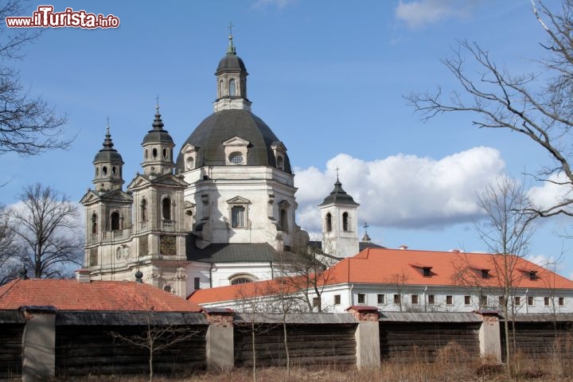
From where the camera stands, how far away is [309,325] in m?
24.1

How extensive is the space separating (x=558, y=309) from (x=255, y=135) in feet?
86.0

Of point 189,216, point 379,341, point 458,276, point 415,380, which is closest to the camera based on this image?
point 415,380

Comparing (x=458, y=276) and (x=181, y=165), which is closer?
(x=458, y=276)

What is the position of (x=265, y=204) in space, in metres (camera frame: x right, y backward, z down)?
(-1.61, -70.12, 1.00)

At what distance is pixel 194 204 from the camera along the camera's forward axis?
70.8 metres

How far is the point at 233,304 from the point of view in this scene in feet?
192

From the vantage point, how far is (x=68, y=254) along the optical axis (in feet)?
194

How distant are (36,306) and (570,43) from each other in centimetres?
1240

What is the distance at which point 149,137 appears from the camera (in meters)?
67.8

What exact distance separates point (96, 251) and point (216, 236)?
9.13 meters

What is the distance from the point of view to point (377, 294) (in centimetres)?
5738

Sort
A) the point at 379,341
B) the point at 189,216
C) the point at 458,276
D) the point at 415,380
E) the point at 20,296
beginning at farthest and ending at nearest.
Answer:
1. the point at 189,216
2. the point at 458,276
3. the point at 20,296
4. the point at 379,341
5. the point at 415,380

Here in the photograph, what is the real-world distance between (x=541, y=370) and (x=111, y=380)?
1032 cm

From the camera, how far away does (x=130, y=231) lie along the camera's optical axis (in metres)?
66.8

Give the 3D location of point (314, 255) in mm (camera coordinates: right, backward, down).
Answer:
(1907, -61875, 4379)

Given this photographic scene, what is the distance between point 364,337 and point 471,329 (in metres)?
4.10

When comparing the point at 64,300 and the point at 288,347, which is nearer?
the point at 288,347

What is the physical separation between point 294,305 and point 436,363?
102 feet

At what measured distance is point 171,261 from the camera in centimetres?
6388

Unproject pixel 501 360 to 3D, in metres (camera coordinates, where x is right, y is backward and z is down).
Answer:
(6.24, -26.55, 4.92)

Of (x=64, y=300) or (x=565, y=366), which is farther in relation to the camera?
(x=64, y=300)

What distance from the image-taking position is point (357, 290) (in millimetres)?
56688
